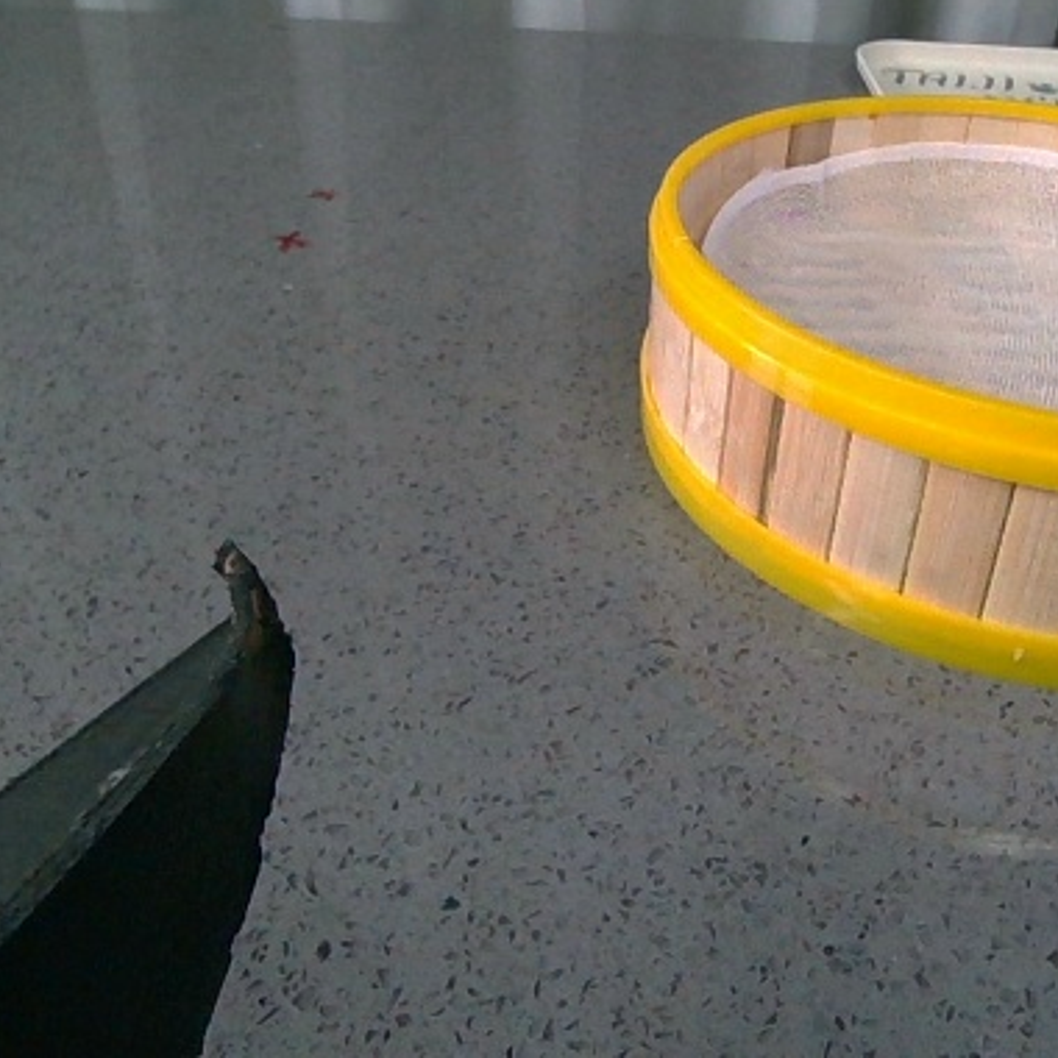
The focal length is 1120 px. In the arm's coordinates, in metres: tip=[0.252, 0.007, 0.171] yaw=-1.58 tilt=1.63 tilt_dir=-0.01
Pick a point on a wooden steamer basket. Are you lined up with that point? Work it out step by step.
Wooden steamer basket: pixel (989, 535)
Where the gripper would land if lowered straight down: below the image
Gap right in the image ~ 0.062 m
Gap up in the image ~ 0.107 m
Image right, in the arm's axes = (cos(yaw), sin(yaw)) = (cos(-1.58), sin(-1.58)) = (-0.009, -1.000)
Image up, in the arm's axes = (-sin(yaw), cos(yaw)) = (1.000, -0.009)
Move = gap right * image right + gap up * image up = 0.062 * (-0.009, -1.000) + 0.107 * (1.000, -0.009) = (0.106, -0.063) m
Target = tip + move = (0.252, 0.007) + (0.106, -0.063) = (0.358, -0.056) m
Length of the move = sqrt(0.106**2 + (-0.063)**2) = 0.123 m
Lined up (within 0.02 m)? 0.123 >= 0.02, so no
